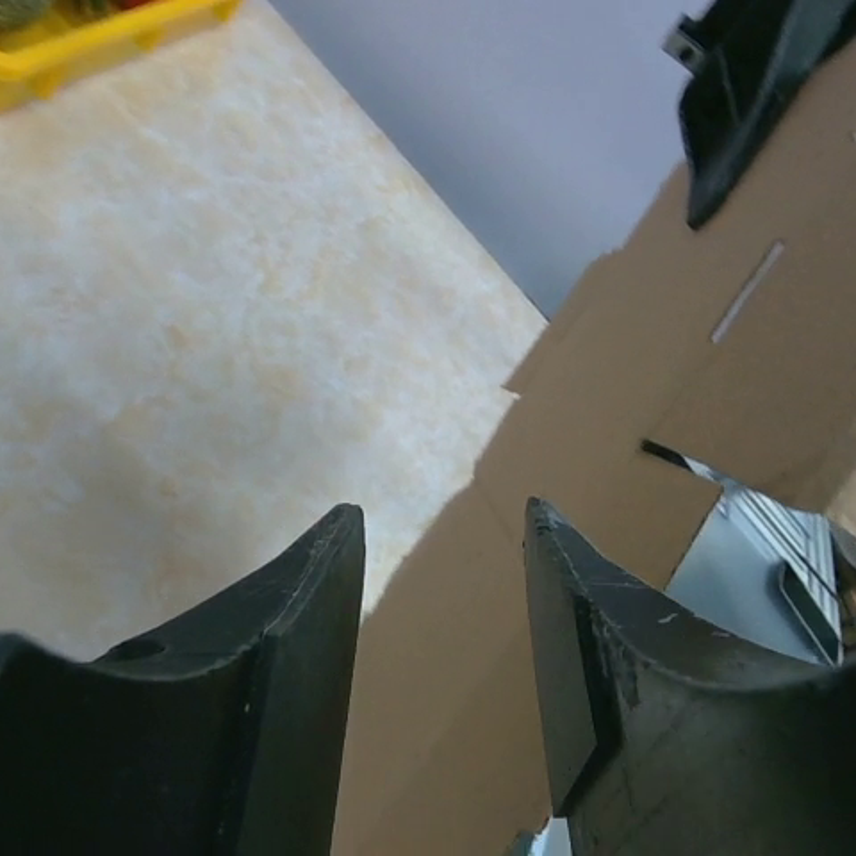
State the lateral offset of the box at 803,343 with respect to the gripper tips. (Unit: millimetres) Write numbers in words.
Seventy-nine millimetres right

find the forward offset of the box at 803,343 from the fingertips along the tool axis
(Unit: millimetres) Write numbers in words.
Thirty-one millimetres

